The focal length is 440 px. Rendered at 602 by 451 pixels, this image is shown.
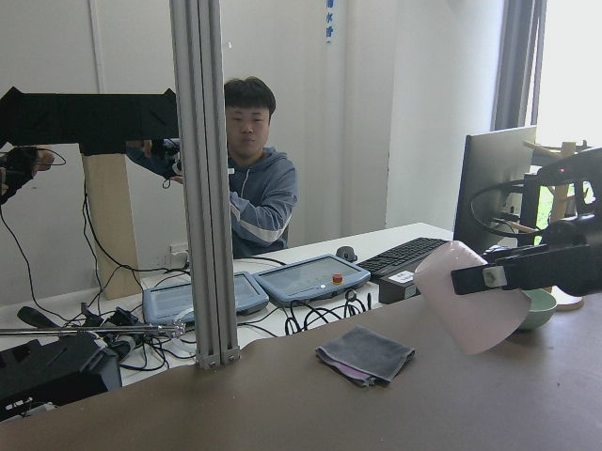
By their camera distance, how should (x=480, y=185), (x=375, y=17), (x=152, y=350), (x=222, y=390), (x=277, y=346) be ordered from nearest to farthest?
(x=222, y=390) → (x=277, y=346) → (x=152, y=350) → (x=480, y=185) → (x=375, y=17)

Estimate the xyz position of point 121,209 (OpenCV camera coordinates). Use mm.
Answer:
(-476, -48, 1161)

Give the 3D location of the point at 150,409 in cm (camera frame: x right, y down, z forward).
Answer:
(-21.2, 25.6, 61.7)

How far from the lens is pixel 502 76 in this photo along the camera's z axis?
2790 mm

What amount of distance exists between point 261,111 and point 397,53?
116.1 centimetres

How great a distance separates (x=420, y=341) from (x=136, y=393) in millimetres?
481

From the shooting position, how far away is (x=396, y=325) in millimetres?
843

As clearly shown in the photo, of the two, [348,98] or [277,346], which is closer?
[277,346]

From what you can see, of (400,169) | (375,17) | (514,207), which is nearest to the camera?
(514,207)

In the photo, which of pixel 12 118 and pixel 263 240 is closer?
pixel 12 118

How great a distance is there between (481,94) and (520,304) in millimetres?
2652

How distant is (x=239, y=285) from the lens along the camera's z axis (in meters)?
1.205

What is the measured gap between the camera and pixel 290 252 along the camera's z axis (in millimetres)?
1529

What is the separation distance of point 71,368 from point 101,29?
1.995 metres

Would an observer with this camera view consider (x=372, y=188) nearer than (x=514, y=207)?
No

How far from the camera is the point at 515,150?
1166 mm

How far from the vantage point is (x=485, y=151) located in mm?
1031

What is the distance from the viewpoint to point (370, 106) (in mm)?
2465

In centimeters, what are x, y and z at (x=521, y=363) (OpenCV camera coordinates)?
(36.3, 22.3, 72.1)

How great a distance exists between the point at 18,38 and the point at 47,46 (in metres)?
0.120

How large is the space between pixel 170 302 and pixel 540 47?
107.15 inches

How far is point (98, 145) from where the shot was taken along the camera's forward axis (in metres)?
1.097

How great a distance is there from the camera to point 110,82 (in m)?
2.221
